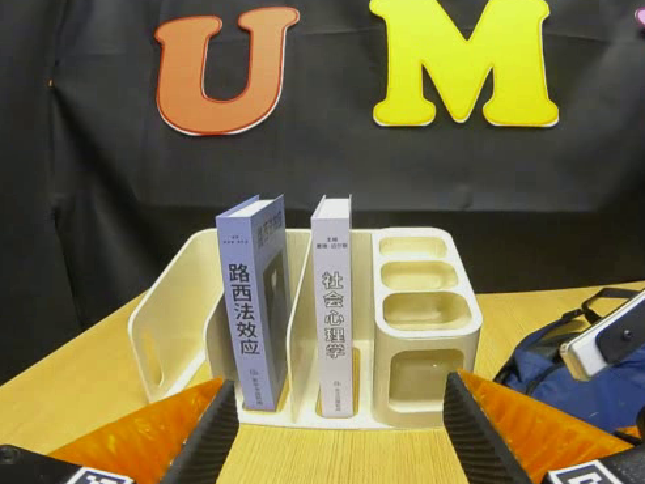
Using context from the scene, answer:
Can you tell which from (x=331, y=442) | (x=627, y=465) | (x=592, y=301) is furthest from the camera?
(x=592, y=301)

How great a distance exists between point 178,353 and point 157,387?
0.207 feet

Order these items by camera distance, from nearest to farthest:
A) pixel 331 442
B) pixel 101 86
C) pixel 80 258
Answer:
pixel 331 442 → pixel 101 86 → pixel 80 258

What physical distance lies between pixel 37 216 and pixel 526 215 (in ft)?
3.311

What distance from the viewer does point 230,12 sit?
0.696 m

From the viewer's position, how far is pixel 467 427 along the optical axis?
0.388 ft

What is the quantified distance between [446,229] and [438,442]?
1.490 ft

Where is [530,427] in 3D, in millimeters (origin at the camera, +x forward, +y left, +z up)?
(101, -60, -64)

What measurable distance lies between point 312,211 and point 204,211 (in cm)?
21.0

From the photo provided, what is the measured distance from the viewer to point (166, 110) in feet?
2.433

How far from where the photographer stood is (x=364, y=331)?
1.842 ft

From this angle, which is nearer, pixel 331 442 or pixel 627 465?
pixel 627 465

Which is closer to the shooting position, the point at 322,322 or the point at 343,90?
the point at 322,322

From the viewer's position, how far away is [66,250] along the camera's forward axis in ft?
2.748

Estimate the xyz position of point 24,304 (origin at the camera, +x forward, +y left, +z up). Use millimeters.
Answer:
(744, 665, -173)

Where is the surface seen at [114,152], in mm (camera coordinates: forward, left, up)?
(769, 436, 202)

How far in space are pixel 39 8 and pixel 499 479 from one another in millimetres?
1114

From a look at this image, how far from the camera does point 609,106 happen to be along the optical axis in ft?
1.936

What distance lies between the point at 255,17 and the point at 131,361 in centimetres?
71.5

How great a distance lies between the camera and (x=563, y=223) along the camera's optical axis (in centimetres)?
67.3

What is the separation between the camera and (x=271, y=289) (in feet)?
1.458

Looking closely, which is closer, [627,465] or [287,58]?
[627,465]

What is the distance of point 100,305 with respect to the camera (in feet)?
2.871
